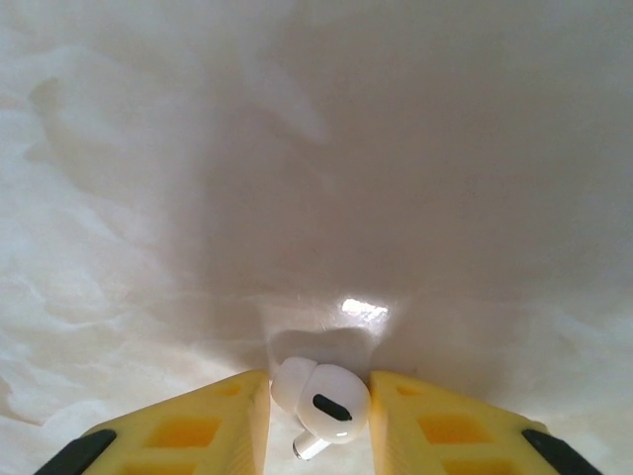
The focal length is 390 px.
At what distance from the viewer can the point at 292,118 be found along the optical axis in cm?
6.8

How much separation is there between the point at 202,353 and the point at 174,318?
0.012 meters

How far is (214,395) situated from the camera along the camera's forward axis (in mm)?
76

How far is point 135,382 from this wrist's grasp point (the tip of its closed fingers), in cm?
5.4

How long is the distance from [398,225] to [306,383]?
1.67 inches

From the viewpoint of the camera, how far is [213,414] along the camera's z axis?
7.0 cm

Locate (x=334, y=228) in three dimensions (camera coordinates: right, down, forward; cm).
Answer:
(0.4, -0.3, 7.6)

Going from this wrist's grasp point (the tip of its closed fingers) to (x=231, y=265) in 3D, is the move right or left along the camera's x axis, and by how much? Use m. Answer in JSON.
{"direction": "left", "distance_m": 0.019}

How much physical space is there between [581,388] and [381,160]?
6.5 centimetres

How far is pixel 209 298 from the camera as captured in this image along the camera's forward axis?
9.0 cm

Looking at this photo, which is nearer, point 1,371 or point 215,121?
point 215,121

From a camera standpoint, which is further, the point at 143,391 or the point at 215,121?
the point at 143,391

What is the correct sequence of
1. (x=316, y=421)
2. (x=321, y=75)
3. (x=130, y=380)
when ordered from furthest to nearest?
1. (x=130, y=380)
2. (x=316, y=421)
3. (x=321, y=75)

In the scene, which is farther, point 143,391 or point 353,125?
point 143,391

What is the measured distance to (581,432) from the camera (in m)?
0.087

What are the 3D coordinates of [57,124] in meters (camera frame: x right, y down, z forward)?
(-0.052, -0.023, 0.077)

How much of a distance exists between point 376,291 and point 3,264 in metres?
0.093

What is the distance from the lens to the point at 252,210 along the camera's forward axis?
7.7cm

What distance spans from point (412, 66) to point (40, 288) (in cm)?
10.2

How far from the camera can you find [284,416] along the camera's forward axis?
10.3 centimetres

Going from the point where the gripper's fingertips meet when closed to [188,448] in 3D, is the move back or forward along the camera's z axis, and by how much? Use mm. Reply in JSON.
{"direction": "back", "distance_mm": 34}

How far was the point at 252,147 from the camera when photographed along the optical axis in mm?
71

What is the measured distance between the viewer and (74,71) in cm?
7.1

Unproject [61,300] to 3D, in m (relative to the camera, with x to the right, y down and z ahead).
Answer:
(-0.065, 0.015, 0.099)

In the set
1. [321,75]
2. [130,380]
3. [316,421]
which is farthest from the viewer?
[130,380]

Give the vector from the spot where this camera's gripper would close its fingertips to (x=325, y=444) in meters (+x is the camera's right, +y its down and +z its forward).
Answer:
(0.002, 0.017, 0.006)

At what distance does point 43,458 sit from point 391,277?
0.477 ft
